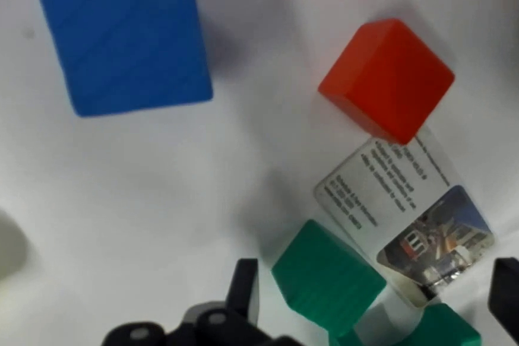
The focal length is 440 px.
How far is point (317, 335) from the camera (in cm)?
20.0
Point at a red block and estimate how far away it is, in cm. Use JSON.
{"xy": [389, 80], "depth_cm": 13.8}
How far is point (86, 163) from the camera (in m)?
0.152
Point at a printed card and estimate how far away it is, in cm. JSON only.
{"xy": [386, 196], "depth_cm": 18.4}
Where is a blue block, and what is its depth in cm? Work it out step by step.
Pixel: (131, 53)
Endpoints: (58, 59), (203, 39)
Size in the image = √((203 - 58)² + (59 - 39)²) = 146 px
True size ≈ 3.0 cm
Depth = focal length · true size / size in the image = 440 · 3.0 / 146 = 9.0 cm
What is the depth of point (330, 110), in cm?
16.6
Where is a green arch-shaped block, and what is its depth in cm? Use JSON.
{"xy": [421, 341], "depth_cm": 20.5}
